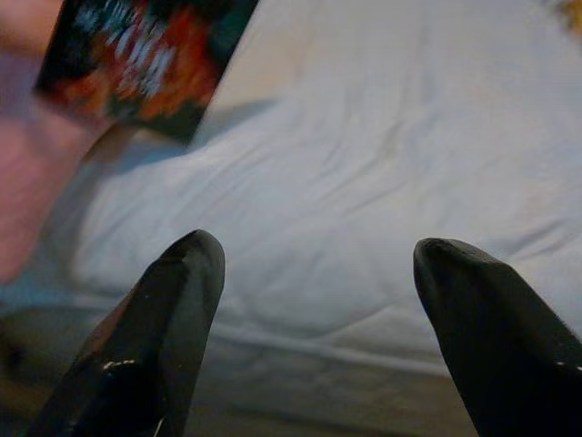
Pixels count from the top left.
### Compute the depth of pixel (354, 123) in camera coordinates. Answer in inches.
17.2 in

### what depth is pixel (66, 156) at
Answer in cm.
32.5 cm

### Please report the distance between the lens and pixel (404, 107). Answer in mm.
457 mm

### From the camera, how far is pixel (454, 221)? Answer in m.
0.339 m

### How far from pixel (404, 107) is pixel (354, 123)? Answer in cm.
7.4 cm

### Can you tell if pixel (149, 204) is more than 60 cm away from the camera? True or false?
false

